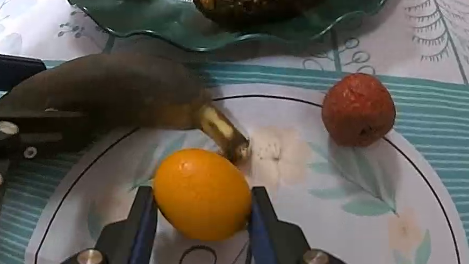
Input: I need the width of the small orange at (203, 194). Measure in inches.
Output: 1.4 inches
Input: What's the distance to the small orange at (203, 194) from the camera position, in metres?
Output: 0.105 metres
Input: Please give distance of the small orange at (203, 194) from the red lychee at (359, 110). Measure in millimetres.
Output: 67 millimetres
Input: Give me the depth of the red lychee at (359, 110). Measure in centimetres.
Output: 11.6 centimetres
